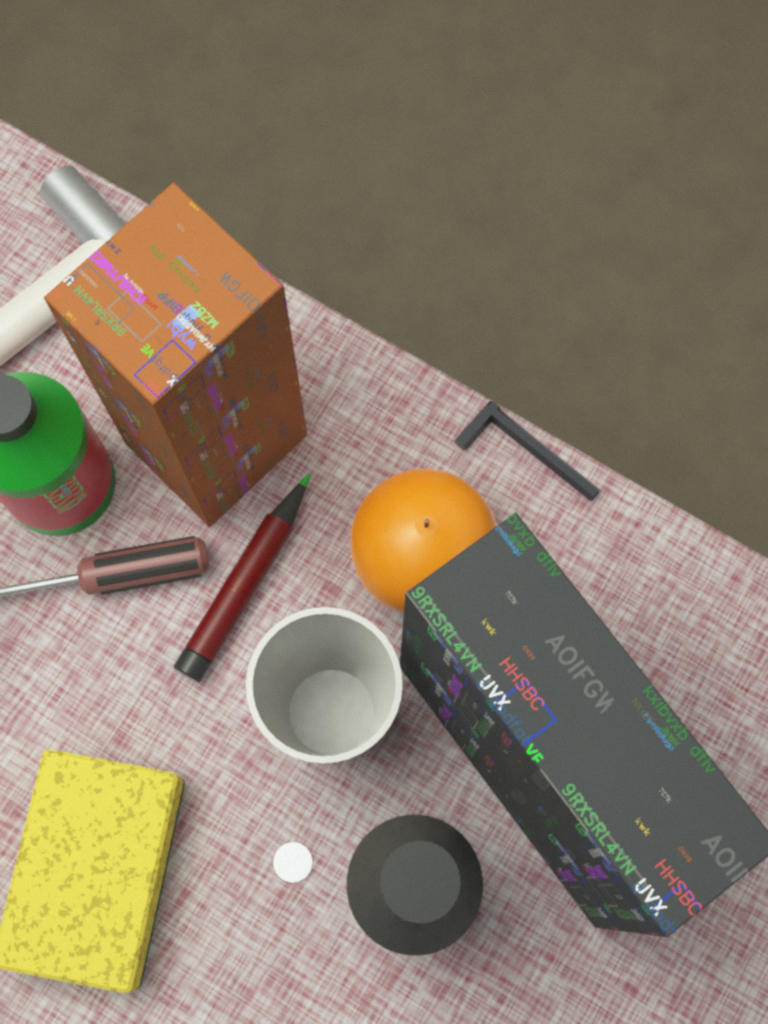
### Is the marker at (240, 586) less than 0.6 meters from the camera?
No

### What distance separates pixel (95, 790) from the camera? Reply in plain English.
The depth is 0.748 meters.

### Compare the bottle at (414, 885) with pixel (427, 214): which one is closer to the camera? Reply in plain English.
The bottle at (414, 885), by the look of it.

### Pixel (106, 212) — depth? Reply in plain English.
Depth: 0.842 meters.

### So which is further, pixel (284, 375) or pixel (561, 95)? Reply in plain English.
My answer is pixel (561, 95).

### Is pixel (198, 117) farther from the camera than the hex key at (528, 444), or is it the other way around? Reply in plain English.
That's pixel (198, 117).

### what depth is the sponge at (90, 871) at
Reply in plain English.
Somewhere near 0.738 meters.

